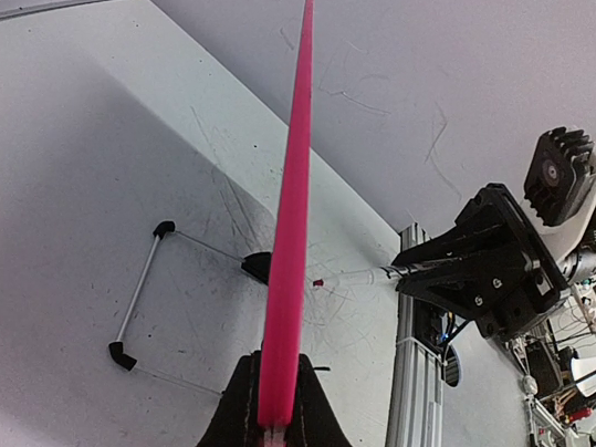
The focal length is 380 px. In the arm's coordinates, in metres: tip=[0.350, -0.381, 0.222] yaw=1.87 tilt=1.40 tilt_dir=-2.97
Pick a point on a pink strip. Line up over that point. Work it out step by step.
Pink strip: at (280, 347)
Going straight down, the gripper lands at: (88, 438)
Offset right in the picture ~ -0.020 m (measured in the arm's xy plane; from this camera angle, the point appears right of the landing spot)
Offset up in the picture ~ -0.011 m (measured in the arm's xy plane; from this camera angle, the point appears above the landing spot)
Picture right, in the arm's axes = (cos(yaw), sin(yaw)) = (cos(1.87), sin(1.87)) = (-0.295, 0.956)
Picture up, in the arm's axes = (-sin(yaw), cos(yaw)) = (-0.956, -0.295)
Move = offset right * picture right + offset up * picture up = -0.020 * (-0.295, 0.956) + (-0.011) * (-0.956, -0.295) = (0.016, -0.016) m
New position = tip + move = (0.350, -0.381) + (0.016, -0.016) = (0.366, -0.397) m
Length of the move = sqrt(0.016**2 + (-0.016)**2) = 0.023 m
Lined up before the move (within 0.02 m)? 0.023 >= 0.02, so no
